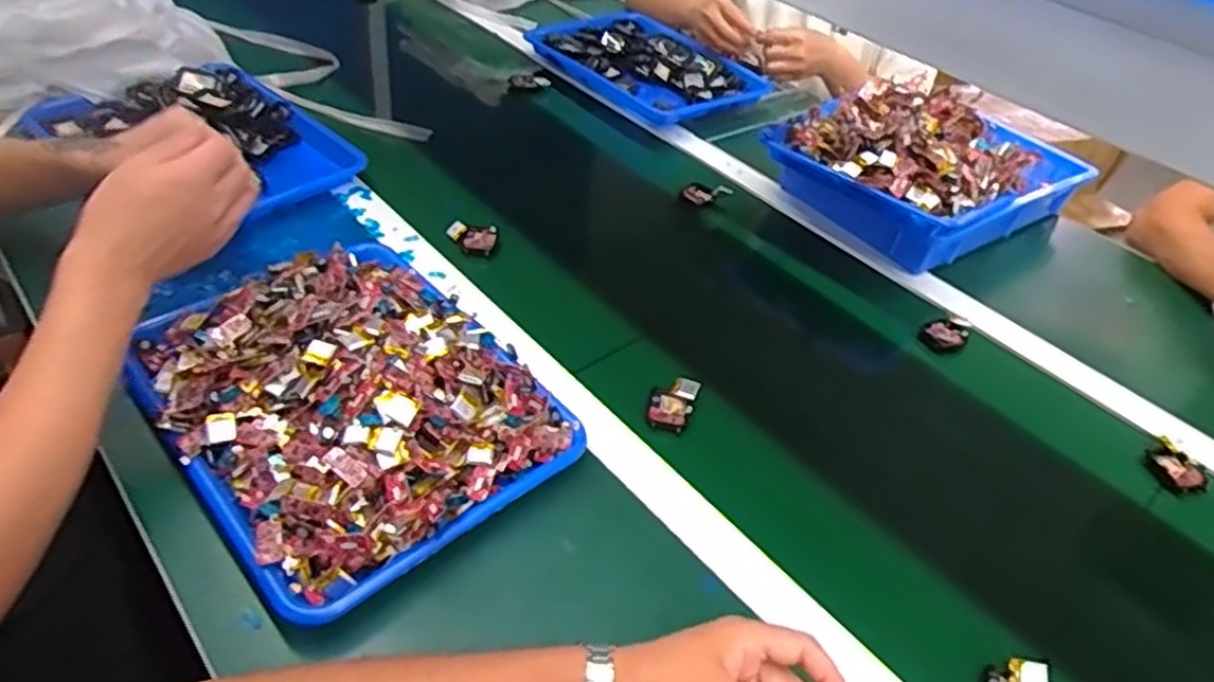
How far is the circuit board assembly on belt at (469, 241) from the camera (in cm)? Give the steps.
Endpoints: (445, 233), (498, 240)
Actual size ≈ 5.8 cm
Size in pixels = √((498 - 445)² + (240 - 233)²) = 53 px
Focal length ≈ 750 px
Depth = focal length · actual size / size in pixels = 750 · 5.8 / 53 = 82.1 cm
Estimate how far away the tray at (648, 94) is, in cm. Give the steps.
Endpoints: (526, 33), (774, 86)
Actual size ≈ 39.5 cm
Size in pixels = √((774 - 526)² + (86 - 33)²) = 254 px
Depth = focal length · actual size / size in pixels = 750 · 39.5 / 254 = 116.6 cm
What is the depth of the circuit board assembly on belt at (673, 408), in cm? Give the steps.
Endpoints: (681, 376), (663, 429)
Actual size ≈ 4.9 cm
Size in pixels = √((681 - 663)² + (429 - 376)²) = 56 px
Depth = focal length · actual size / size in pixels = 750 · 4.9 / 56 = 65.6 cm
